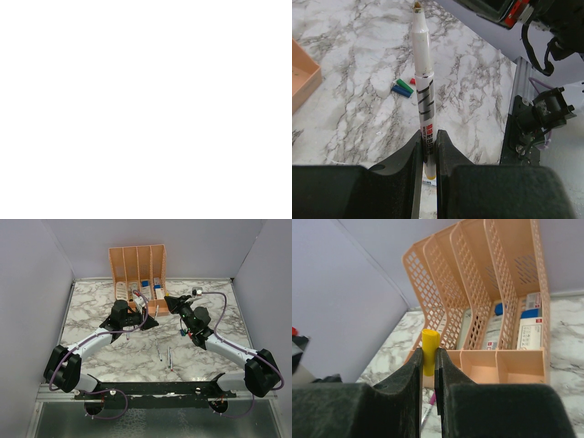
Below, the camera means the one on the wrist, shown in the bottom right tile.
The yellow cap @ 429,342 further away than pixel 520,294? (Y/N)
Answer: N
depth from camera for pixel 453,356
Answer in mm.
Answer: around 435 millimetres
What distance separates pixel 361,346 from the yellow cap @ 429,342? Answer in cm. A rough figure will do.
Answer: around 69 centimetres
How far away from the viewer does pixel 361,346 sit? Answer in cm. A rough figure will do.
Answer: around 75 centimetres
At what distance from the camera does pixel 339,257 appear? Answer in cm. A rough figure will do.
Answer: around 68 centimetres
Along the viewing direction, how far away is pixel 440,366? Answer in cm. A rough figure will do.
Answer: around 10 centimetres
